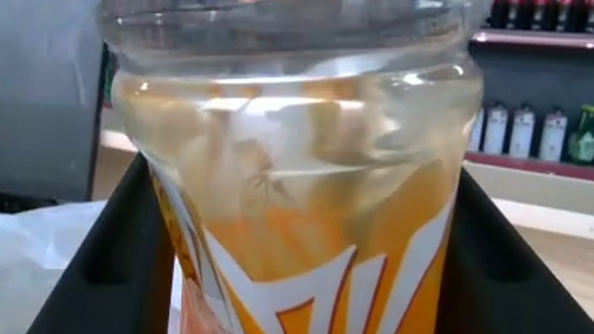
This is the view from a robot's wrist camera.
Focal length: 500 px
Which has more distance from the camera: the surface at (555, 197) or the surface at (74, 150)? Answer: The surface at (74, 150).
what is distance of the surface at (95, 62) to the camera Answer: 50cm.
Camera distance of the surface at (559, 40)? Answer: 158cm.
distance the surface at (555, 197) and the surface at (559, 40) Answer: 137cm.
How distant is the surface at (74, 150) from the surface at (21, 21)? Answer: 15cm.
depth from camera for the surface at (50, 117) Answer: 50cm.
